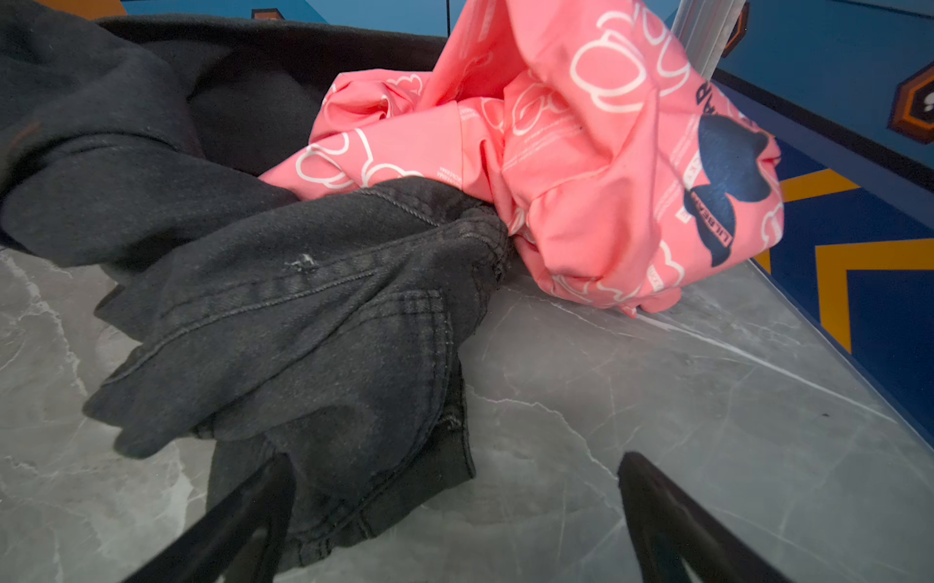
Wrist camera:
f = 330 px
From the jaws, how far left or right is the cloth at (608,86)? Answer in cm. right 5.2 centimetres
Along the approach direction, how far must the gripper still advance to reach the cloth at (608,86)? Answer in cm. 6.3 centimetres
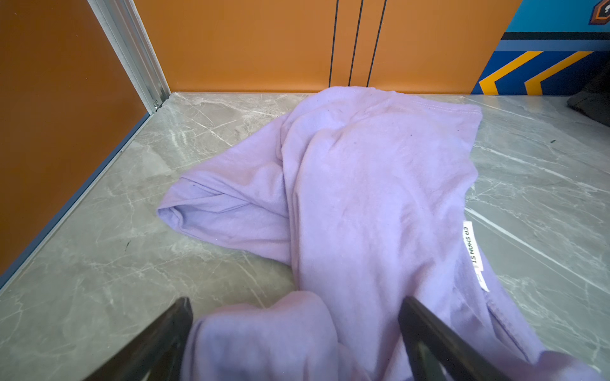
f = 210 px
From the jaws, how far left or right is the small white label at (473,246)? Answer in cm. right 15.3 centimetres
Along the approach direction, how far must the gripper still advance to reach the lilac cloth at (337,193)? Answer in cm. 10.7 centimetres
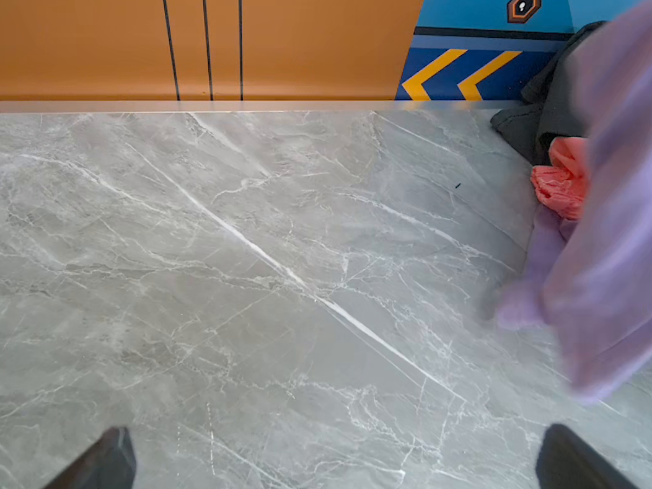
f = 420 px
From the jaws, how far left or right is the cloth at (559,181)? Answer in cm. right 23.5 centimetres
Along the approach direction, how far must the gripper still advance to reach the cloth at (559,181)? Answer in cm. 34.1 centimetres
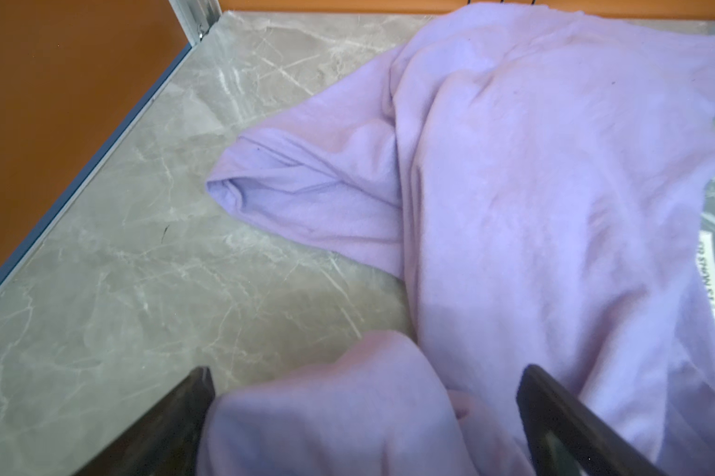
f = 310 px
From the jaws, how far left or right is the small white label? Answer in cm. right 18.4 centimetres
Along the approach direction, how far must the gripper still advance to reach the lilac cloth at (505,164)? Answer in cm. 10.4 centimetres
